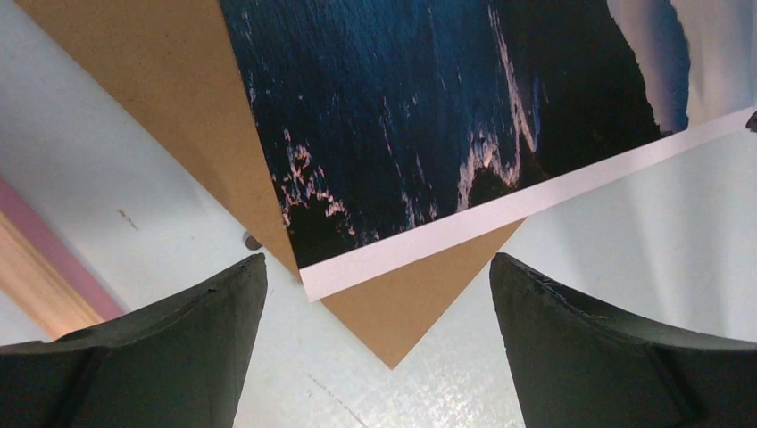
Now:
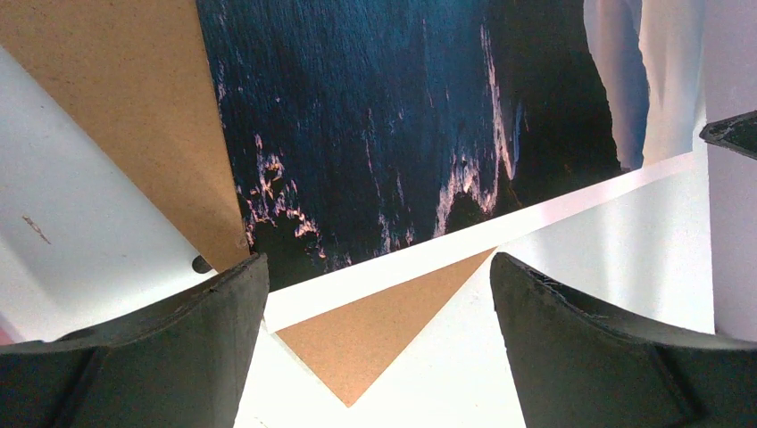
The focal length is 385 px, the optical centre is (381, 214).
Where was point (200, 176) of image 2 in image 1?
[244, 168]
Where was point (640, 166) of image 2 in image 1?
[684, 127]
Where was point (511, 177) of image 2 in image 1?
[534, 150]
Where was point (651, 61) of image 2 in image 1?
[687, 16]
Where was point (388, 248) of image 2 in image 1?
[413, 223]
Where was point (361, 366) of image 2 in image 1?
[398, 331]
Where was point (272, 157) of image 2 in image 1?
[300, 147]
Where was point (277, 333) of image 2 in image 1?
[320, 301]
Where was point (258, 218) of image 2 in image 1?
[292, 202]
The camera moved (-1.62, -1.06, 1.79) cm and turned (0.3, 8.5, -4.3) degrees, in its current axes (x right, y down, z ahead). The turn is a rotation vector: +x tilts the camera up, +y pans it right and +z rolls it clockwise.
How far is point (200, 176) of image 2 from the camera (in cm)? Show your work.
In image 1: (244, 168)
Lens distortion: small
With the camera's turn undone = (244, 168) rotated by (-0.3, -8.5, 4.3) degrees = (180, 154)
Disparity in y = 154 - 176 = -22 px
Pixels from centre = 154 - 214 = -60 px
Depth = (focal length * move down - pixels from centre * move ahead) / disparity = (385 * (-1.06) - (-60) * 1.79) / (-22) = (-408.1 - (-107.4)) / (-22) = -300.7 / (-22) = 13.7 cm
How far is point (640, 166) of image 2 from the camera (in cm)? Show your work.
In image 1: (684, 127)
Lens distortion: small
With the camera's turn undone = (684, 127) rotated by (-0.3, -8.5, 4.3) degrees = (605, 156)
Disparity in x = 605 - 640 = -35 px
Pixels from centre = 605 - 381 = 224 px
Depth = (focal length * move right - pixels from centre * move ahead) / disparity = (385 * (-1.62) - 224 * 1.79) / (-35) = (-623.7 - 400.96) / (-35) = -1024.66 / (-35) = 29.3 cm
